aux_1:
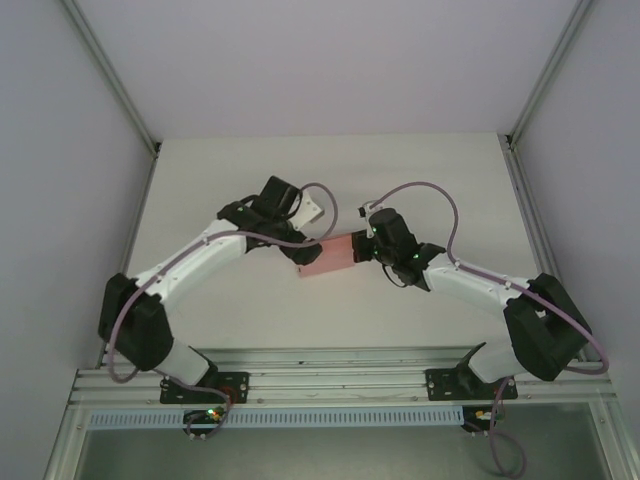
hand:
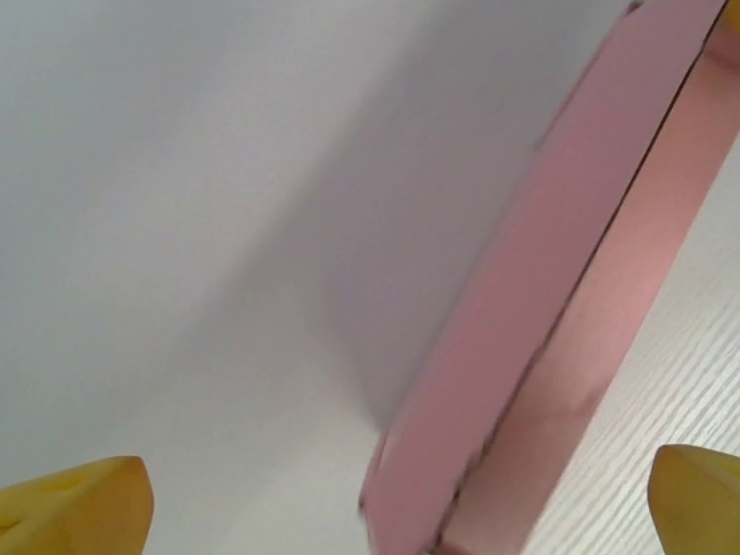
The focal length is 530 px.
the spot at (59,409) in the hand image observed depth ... 24.7 cm
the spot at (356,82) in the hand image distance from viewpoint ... 25.1 cm
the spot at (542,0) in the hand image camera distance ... 24.6 cm
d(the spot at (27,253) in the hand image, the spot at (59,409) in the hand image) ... 7.8 cm
